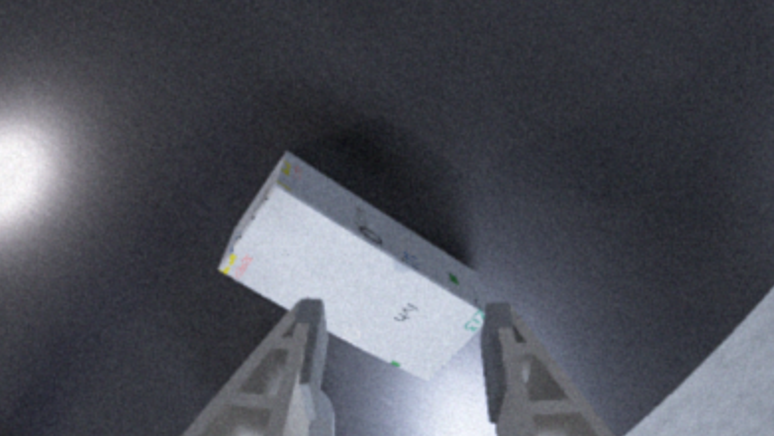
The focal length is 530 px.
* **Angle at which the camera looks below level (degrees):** 64
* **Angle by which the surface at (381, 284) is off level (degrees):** 0
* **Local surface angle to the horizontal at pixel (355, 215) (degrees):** 90
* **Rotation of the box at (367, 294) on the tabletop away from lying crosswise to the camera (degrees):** 36
